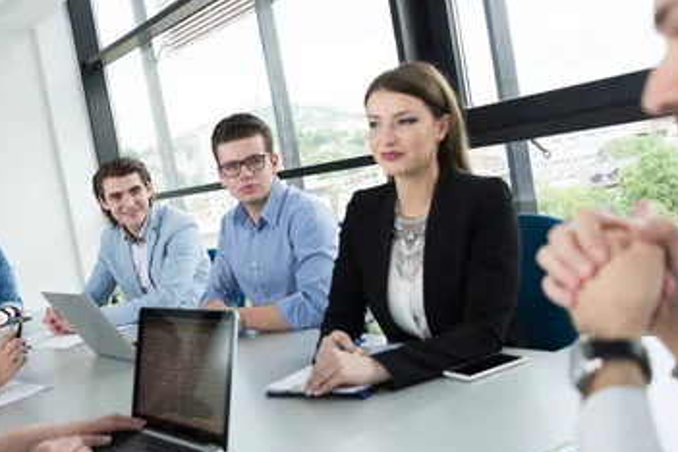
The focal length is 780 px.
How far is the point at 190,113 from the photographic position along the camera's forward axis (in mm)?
5623

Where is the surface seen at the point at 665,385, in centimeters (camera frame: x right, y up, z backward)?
(59, -29, -148)

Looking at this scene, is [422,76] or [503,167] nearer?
[422,76]

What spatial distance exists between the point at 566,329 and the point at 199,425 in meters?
1.14

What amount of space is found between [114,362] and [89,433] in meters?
0.93

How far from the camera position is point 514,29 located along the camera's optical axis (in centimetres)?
317

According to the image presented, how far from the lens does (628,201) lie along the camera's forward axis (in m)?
2.95

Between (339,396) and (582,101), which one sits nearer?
(339,396)

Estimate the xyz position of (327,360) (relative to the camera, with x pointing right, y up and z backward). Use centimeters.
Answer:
(-3, -29, -169)

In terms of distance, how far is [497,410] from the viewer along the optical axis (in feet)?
4.87

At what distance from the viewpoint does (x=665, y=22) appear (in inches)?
29.1

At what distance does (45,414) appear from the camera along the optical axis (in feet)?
6.15

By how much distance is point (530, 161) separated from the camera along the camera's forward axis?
3202mm

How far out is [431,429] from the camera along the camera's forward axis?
56.0 inches

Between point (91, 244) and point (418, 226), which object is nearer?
point (418, 226)

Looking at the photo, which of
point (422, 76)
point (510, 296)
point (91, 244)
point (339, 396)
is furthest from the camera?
point (91, 244)

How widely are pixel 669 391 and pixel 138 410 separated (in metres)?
1.02

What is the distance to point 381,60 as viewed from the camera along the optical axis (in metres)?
3.81

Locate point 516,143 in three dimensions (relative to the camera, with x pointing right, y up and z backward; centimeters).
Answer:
(70, 33, -321)

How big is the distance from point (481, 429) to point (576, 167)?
72.6 inches

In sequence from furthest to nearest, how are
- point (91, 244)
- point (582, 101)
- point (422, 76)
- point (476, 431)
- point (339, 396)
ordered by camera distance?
point (91, 244), point (582, 101), point (422, 76), point (339, 396), point (476, 431)

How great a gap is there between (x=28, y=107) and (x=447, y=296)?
206 inches

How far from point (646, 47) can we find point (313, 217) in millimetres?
1247
